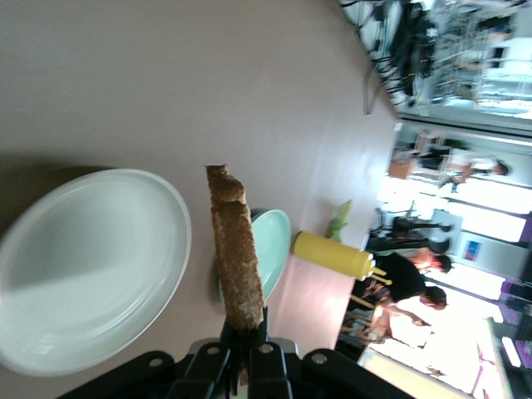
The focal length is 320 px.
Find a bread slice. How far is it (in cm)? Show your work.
Location: (241, 283)
Opposite edges: (216, 249), (253, 244)
Apparent size = √((253 − 216)² + (249 − 244)²) = 37 px
True size ≈ 1.6 cm
Distance = focal length × true size ÷ apparent size = 320 × 1.6 ÷ 37 = 13.8 cm
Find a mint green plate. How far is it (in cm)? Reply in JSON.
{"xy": [270, 224], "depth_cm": 59.2}
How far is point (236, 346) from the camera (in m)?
0.132
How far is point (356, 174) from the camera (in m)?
1.038
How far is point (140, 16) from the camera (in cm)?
29.2
